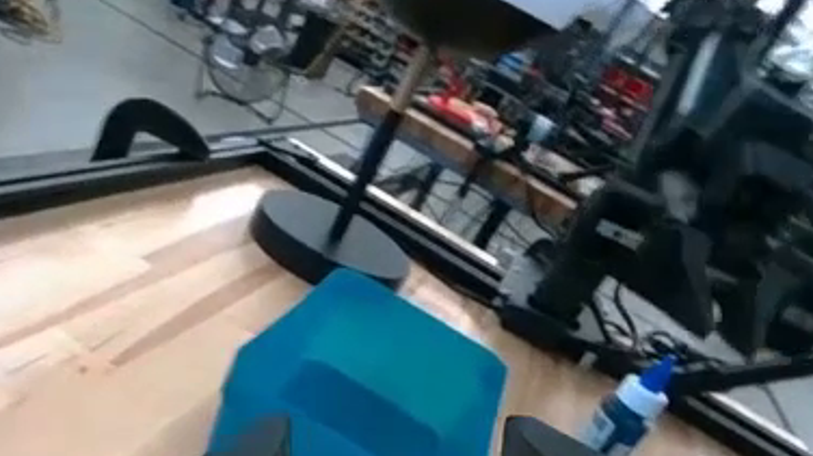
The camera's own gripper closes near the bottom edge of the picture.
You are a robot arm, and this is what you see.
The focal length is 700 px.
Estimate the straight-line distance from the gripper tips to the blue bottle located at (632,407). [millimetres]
370 mm from the fingertips.
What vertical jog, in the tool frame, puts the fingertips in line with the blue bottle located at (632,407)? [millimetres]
The gripper should go 140 mm down.
